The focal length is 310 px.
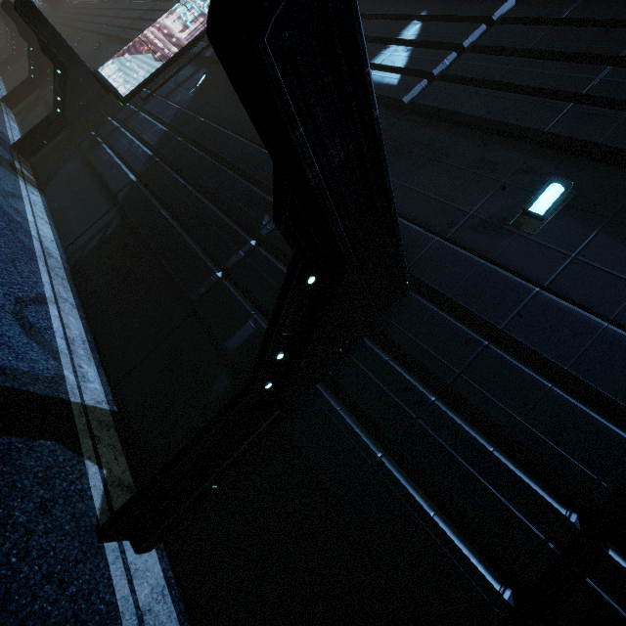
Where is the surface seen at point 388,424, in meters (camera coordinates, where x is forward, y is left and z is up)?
(3.79, -0.92, -1.36)

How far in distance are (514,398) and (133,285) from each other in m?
7.69

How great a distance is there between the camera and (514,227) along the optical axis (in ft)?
15.1

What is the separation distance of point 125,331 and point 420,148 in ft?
23.2

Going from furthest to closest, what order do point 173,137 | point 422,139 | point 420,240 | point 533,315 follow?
1. point 173,137
2. point 422,139
3. point 420,240
4. point 533,315

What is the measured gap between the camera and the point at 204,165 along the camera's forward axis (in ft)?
27.2

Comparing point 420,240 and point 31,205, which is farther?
point 31,205

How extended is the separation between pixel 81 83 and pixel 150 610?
19030 millimetres

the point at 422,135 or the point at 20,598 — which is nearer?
the point at 20,598

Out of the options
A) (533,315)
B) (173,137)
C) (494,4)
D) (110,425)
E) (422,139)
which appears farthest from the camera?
(173,137)

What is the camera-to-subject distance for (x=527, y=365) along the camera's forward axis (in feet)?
12.3

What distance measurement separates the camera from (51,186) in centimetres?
1238

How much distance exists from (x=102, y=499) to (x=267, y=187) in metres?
6.21

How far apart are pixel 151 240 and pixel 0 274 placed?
2822 millimetres

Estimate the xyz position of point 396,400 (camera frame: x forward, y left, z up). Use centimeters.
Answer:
(388, -104, -109)

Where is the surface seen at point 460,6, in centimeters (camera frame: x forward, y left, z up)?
(743, -350, 728)

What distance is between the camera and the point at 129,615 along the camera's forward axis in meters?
3.32

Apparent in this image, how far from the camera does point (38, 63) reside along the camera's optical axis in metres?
20.7

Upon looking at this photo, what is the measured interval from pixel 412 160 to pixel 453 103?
1.36m

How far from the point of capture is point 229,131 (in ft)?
30.7

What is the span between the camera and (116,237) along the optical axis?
28.4 feet

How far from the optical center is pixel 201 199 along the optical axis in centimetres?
762

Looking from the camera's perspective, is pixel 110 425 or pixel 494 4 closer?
pixel 110 425
